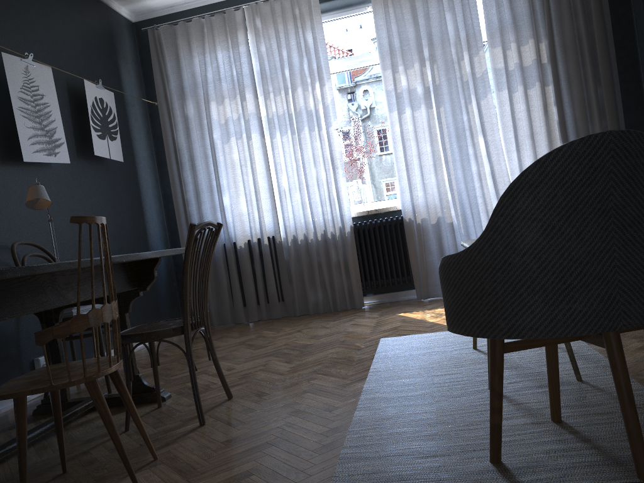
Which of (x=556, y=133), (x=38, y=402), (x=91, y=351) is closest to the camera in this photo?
(x=38, y=402)

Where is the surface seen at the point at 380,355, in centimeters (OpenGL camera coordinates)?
(31, -56, -296)

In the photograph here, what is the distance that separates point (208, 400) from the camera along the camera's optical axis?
102 inches

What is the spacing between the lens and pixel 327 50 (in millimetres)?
5185

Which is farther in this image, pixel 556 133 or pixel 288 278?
pixel 288 278

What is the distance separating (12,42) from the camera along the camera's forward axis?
3578mm

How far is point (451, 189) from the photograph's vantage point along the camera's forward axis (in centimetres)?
462

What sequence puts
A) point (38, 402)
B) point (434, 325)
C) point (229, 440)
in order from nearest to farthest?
point (229, 440)
point (38, 402)
point (434, 325)

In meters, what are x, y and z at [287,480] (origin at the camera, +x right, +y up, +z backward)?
(-0.10, -0.66, -1.60)

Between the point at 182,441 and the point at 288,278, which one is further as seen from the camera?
the point at 288,278

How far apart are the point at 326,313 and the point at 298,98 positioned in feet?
6.20

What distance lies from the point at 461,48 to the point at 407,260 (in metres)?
1.79

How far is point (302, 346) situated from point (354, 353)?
0.55 meters

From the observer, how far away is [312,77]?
15.7ft

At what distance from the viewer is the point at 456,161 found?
4.65m

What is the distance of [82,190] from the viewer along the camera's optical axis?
409 cm

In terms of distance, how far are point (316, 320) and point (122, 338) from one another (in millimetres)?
2400

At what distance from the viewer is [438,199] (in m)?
4.70

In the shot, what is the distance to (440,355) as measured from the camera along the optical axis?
9.07ft

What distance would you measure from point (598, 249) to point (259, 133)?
158 inches

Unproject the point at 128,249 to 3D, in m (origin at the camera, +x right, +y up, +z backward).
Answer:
(-1.59, 0.01, -4.60)

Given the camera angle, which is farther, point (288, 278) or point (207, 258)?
point (288, 278)

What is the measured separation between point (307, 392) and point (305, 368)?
18.3 inches
